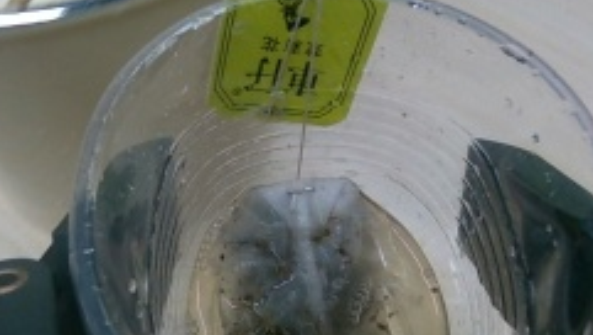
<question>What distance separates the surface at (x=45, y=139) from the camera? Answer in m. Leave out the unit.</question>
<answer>0.155</answer>
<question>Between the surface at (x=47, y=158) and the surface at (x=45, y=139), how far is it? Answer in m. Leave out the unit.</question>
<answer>0.013</answer>
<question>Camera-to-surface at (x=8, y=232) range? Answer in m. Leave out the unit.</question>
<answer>0.211</answer>
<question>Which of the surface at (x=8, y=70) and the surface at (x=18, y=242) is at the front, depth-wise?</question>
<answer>surface at (x=8, y=70)</answer>
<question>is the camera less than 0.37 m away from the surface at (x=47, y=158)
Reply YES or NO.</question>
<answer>YES</answer>
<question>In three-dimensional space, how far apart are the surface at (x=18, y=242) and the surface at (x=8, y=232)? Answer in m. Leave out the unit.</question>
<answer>0.007</answer>
